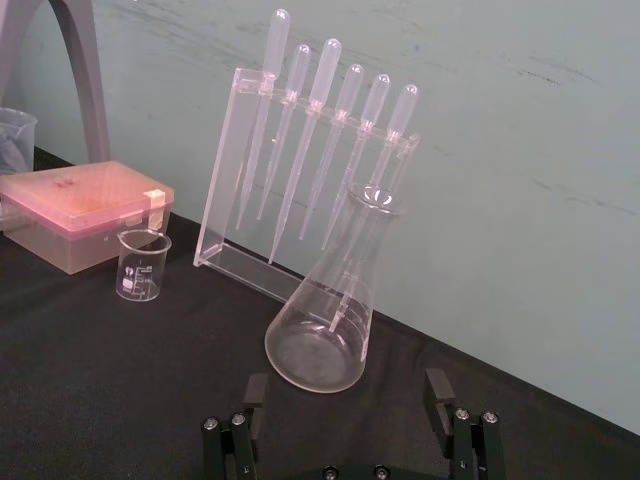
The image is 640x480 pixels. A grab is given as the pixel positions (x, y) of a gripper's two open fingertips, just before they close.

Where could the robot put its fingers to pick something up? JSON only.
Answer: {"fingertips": [[101, 266], [179, 273]]}

